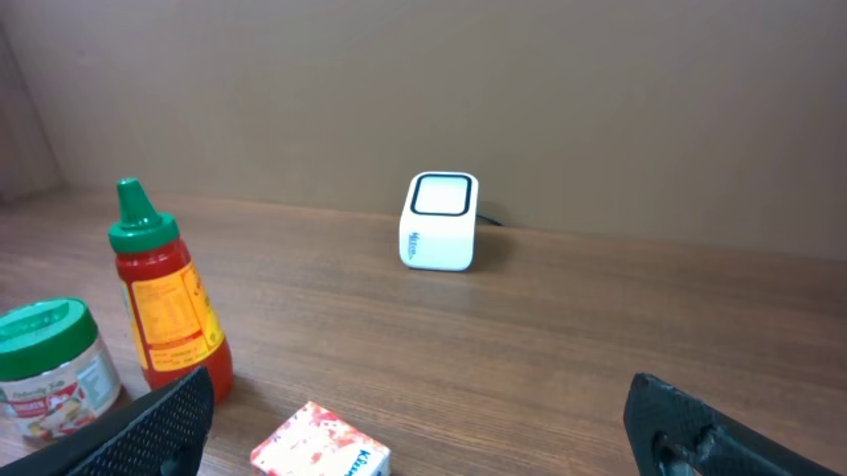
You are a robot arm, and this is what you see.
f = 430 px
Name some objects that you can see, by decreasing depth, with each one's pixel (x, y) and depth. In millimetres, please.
white electronic device: [437, 221]; 512 mm
red sauce bottle: [176, 329]; 301 mm
jar with green lid: [58, 376]; 296 mm
red and white box: [314, 442]; 273 mm

